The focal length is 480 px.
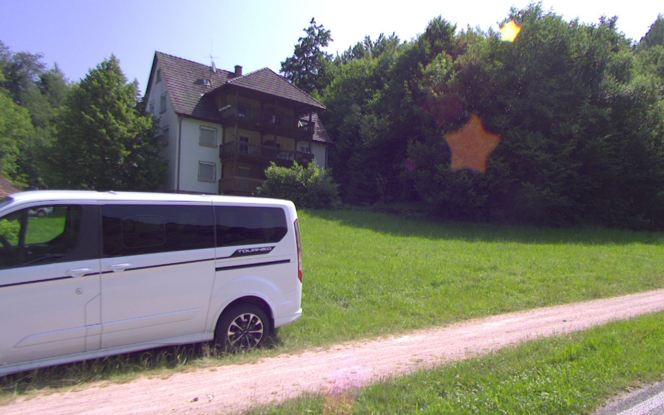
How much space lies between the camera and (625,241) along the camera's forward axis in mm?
25641

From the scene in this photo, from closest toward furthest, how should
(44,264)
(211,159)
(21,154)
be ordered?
(44,264), (211,159), (21,154)

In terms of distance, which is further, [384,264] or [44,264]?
[384,264]

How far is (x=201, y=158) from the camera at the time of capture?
3990 centimetres

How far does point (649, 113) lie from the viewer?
32.0 meters

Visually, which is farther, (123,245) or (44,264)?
(123,245)

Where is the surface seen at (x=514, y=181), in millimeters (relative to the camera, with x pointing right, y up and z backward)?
(12639, 1760, -32291)

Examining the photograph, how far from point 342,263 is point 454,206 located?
18953 mm

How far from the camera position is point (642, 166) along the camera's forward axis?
31231 millimetres

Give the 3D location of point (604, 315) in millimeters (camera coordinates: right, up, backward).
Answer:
(4815, -1835, -8003)

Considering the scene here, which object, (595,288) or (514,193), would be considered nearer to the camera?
(595,288)

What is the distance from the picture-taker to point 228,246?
6.10m

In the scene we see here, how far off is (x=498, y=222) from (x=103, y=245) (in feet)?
93.5

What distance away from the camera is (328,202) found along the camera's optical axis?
3533cm

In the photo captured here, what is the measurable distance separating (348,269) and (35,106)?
82.5 m

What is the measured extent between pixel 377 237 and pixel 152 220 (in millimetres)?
17964

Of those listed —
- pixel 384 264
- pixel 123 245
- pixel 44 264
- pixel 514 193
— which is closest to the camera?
pixel 44 264

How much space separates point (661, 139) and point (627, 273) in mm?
23228

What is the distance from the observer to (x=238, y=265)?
19.9ft

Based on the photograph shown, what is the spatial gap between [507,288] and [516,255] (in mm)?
6625

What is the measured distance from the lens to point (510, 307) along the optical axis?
8.95m

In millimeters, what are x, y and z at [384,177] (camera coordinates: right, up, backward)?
(4674, 2536, -41690)

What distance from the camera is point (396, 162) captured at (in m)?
41.8
